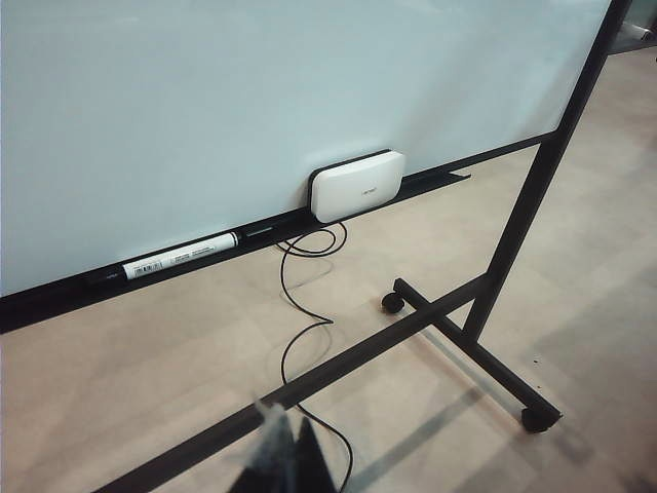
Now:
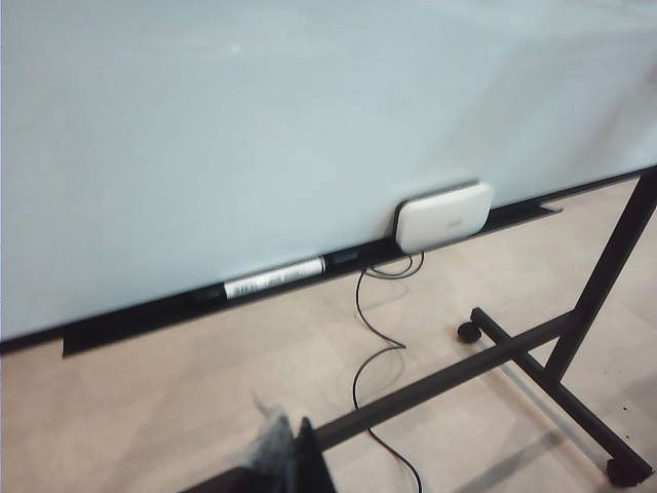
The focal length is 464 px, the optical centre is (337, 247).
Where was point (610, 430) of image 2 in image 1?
[522, 382]
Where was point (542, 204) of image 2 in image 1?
[452, 171]
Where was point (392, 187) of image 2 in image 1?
[303, 155]
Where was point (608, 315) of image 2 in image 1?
[516, 277]
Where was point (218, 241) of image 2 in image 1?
[112, 218]
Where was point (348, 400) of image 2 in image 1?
[277, 378]
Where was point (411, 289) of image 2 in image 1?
[335, 265]
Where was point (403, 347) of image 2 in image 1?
[330, 322]
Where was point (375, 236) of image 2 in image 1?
[289, 207]
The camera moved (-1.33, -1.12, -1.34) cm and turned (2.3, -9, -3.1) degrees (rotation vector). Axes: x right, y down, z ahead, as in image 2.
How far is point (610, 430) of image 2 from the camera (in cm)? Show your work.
In image 1: (522, 382)
Lens distortion: small
With the camera's turn undone = (522, 382) rotated by (-2.3, 9, 3.1) degrees = (607, 427)
Parallax in x = 607 - 610 = -3 px, too small to triangulate
Depth by eye ≈ 101.2 cm
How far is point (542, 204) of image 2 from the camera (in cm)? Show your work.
In image 1: (452, 171)
Lens distortion: small
With the camera's turn undone = (452, 171) rotated by (-2.3, 9, 3.1) degrees = (536, 195)
Parallax in y = 195 - 204 = -9 px, too small to triangulate
Depth by eye ≈ 65.6 cm
